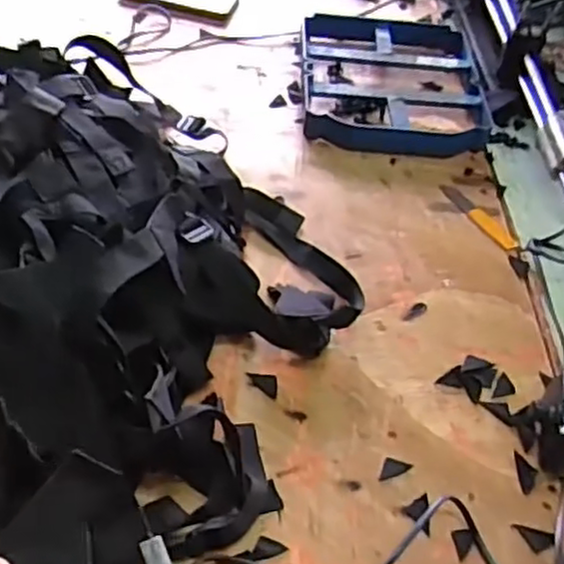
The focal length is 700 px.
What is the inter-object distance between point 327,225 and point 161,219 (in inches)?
8.38

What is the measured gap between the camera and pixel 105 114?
0.65 metres

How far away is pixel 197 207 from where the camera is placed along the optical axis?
642 millimetres

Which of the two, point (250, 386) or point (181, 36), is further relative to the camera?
point (181, 36)

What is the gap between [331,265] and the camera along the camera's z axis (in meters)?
0.67

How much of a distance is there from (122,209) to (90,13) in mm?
507

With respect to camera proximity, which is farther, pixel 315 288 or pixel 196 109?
pixel 196 109

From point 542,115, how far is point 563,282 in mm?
204

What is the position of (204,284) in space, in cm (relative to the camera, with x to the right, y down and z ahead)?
(-6.6, 0.3, 59.0)

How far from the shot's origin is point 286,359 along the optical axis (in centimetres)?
60.9

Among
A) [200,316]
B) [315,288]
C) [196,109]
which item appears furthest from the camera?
[196,109]

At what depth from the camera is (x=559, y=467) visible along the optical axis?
21.13 inches

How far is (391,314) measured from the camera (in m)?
0.66

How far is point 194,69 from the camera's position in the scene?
0.89 meters

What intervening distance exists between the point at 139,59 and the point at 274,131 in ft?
0.73

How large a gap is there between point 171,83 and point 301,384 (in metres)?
0.45

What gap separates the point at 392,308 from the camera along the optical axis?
660 millimetres

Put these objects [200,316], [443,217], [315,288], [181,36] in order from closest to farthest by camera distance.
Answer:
1. [200,316]
2. [315,288]
3. [443,217]
4. [181,36]

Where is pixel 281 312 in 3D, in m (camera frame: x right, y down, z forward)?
(-0.001, 0.027, 0.605)

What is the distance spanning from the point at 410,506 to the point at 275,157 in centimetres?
41.7

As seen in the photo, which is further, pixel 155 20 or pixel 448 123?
pixel 155 20

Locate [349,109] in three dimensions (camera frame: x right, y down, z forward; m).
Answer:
(0.081, -0.205, 0.851)

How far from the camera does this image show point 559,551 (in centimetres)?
48.1
